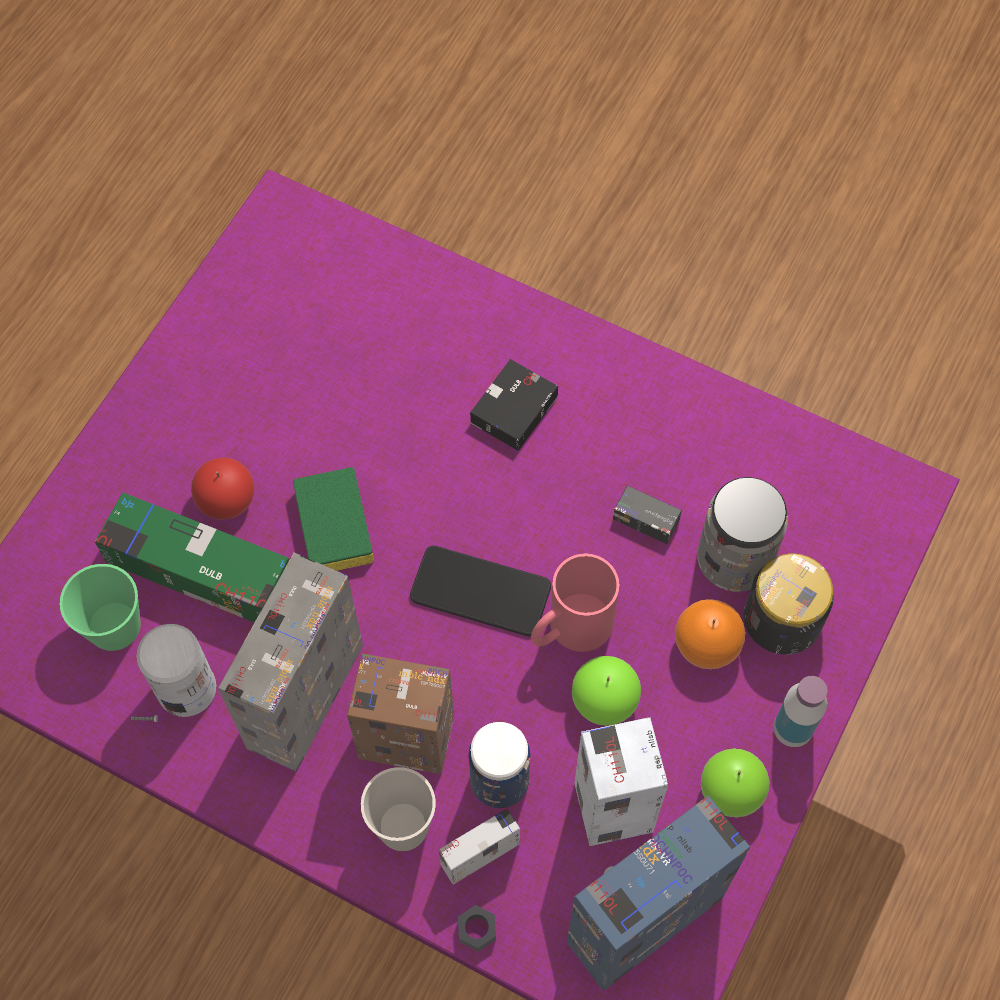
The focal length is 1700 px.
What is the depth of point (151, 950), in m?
2.388
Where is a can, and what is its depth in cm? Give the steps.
Pixel: (176, 670)
Opposite edges: (149, 684), (204, 656)
Size in the image = √((204 - 149)² + (684 - 656)²) = 62 px
Actual size ≈ 6.3 cm
Depth = focal length · actual size / size in the image = 1700 · 6.3 / 62 = 172.7 cm
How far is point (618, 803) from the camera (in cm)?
167.4
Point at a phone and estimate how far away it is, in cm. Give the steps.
Pixel: (480, 590)
Opposite edges: (472, 619), (488, 561)
Size in the image = √((488 - 472)² + (619 - 561)²) = 60 px
Actual size ≈ 7.1 cm
Depth = focal length · actual size / size in the image = 1700 · 7.1 / 60 = 201.2 cm
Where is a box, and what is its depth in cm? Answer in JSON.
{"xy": [401, 713], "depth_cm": 171.7}
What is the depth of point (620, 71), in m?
3.040
